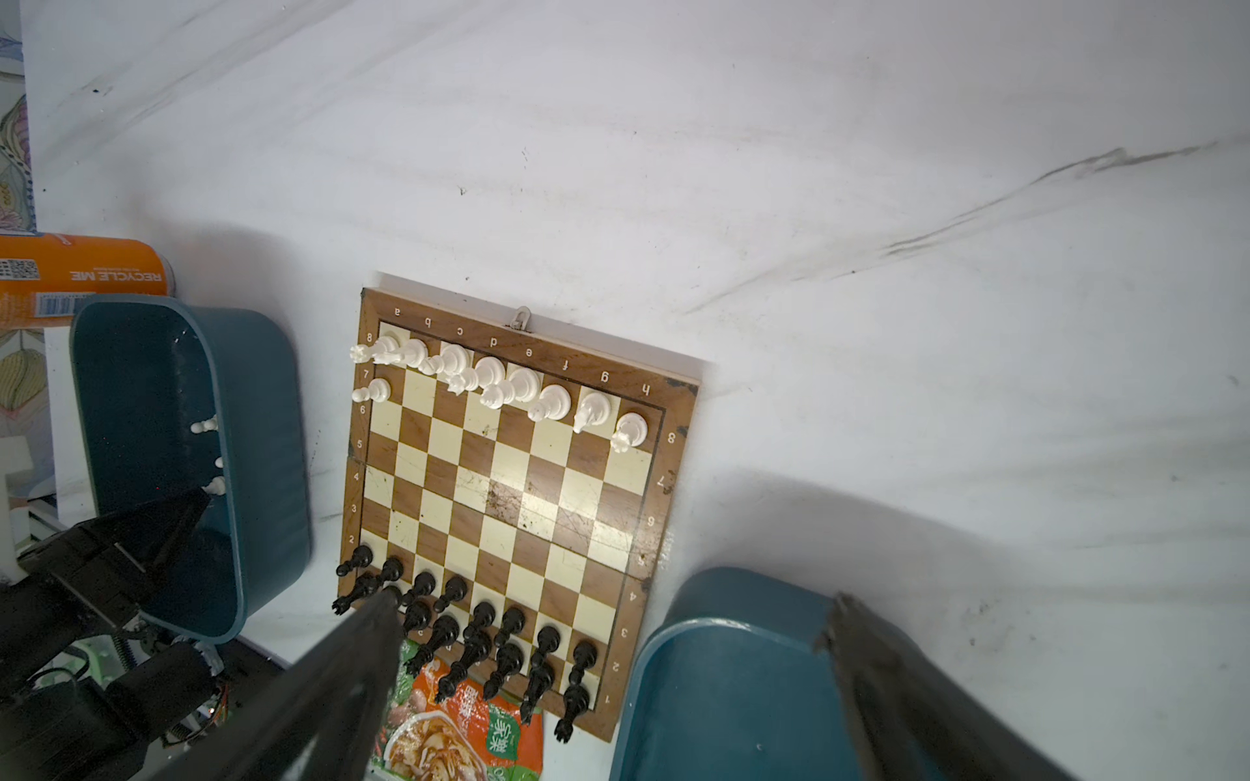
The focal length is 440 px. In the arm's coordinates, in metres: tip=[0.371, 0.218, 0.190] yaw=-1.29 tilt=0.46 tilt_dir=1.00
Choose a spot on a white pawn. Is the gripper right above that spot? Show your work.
White pawn: at (553, 405)
Going straight down, the gripper lands at: (697, 421)
Offset right in the picture ≈ -0.079 m
Offset up in the picture ≈ 0.010 m
Picture right, in the arm's axes = (cos(yaw), sin(yaw)) = (cos(-1.29), sin(-1.29)) = (0.277, -0.961)
Picture up, in the arm's axes = (-sin(yaw), cos(yaw)) = (0.961, 0.277)
Move = offset right × picture right + offset up × picture up = -0.079 × (0.277, -0.961) + 0.010 × (0.961, 0.277) = (-0.012, 0.079) m
Target = tip + move = (0.371, 0.218) + (-0.012, 0.079) = (0.359, 0.297) m
Length of the move = √((-0.012)² + 0.079²) = 0.080 m
Lined up (within 0.02 m)? 0.080 ≥ 0.02, so no
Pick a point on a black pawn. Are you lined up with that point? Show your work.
Black pawn: at (362, 557)
Going straight down, the gripper lands at: (697, 421)
Offset right in the picture ≈ -0.246 m
Offset up in the picture ≈ -0.112 m
Picture right, in the arm's axes = (cos(yaw), sin(yaw)) = (cos(-1.29), sin(-1.29)) = (0.277, -0.961)
Picture up, in the arm's axes = (-sin(yaw), cos(yaw)) = (0.961, 0.277)
Move = offset right × picture right + offset up × picture up = -0.246 × (0.277, -0.961) + (-0.112) × (0.961, 0.277) = (-0.176, 0.205) m
Target = tip + move = (0.371, 0.218) + (-0.176, 0.205) = (0.195, 0.423) m
Length of the move = √((-0.176)² + 0.205²) = 0.270 m
Lined up (within 0.02 m)? 0.270 ≥ 0.02, so no
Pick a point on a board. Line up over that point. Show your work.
Board: at (501, 500)
Going straight down, the gripper lands at: (697, 421)
Offset right in the picture ≈ -0.127 m
Offset up in the picture ≈ -0.057 m
Picture right, in the arm's axes = (cos(yaw), sin(yaw)) = (cos(-1.29), sin(-1.29)) = (0.277, -0.961)
Picture up, in the arm's axes = (-sin(yaw), cos(yaw)) = (0.961, 0.277)
Move = offset right × picture right + offset up × picture up = -0.127 × (0.277, -0.961) + (-0.057) × (0.961, 0.277) = (-0.090, 0.106) m
Target = tip + move = (0.371, 0.218) + (-0.090, 0.106) = (0.281, 0.324) m
Length of the move = √((-0.090)² + 0.106²) = 0.139 m
Lined up already (within 0.02 m)? 0.139 ≥ 0.02, so no
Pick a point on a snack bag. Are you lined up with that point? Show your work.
Snack bag: at (462, 739)
Going straight down, the gripper lands at: (697, 421)
Offset right in the picture ≈ -0.175 m
Offset up in the picture ≈ -0.251 m
Picture right, in the arm's axes = (cos(yaw), sin(yaw)) = (cos(-1.29), sin(-1.29)) = (0.277, -0.961)
Picture up, in the arm's axes = (-sin(yaw), cos(yaw)) = (0.961, 0.277)
Move = offset right × picture right + offset up × picture up = -0.175 × (0.277, -0.961) + (-0.251) × (0.961, 0.277) = (-0.290, 0.099) m
Target = tip + move = (0.371, 0.218) + (-0.290, 0.099) = (0.081, 0.317) m
Length of the move = √((-0.290)² + 0.099²) = 0.306 m
Lined up (within 0.02 m)? 0.306 ≥ 0.02, so no
